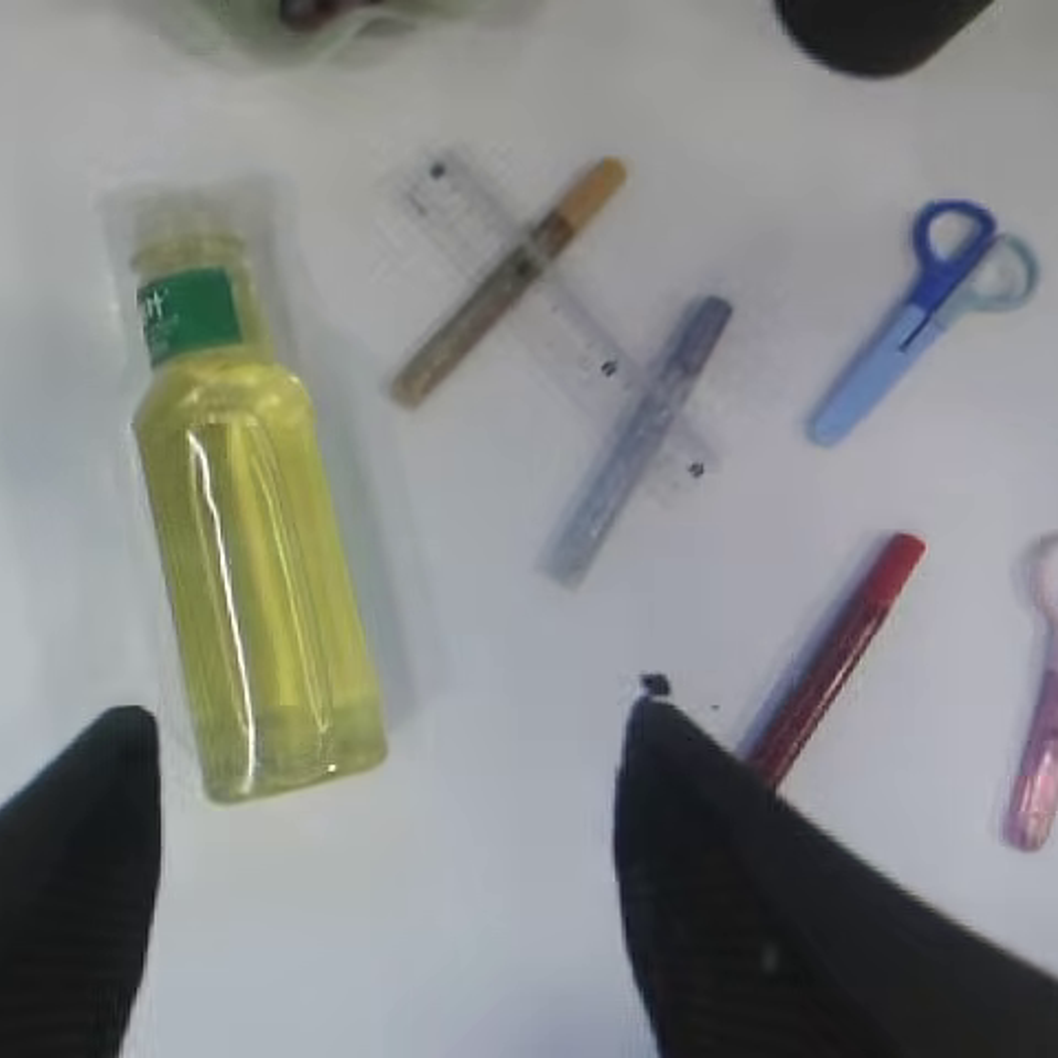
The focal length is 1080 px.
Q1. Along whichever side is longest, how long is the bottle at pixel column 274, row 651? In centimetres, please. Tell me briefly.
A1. Best guess, 19.7 cm.

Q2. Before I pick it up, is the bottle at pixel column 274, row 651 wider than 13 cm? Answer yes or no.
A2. No.

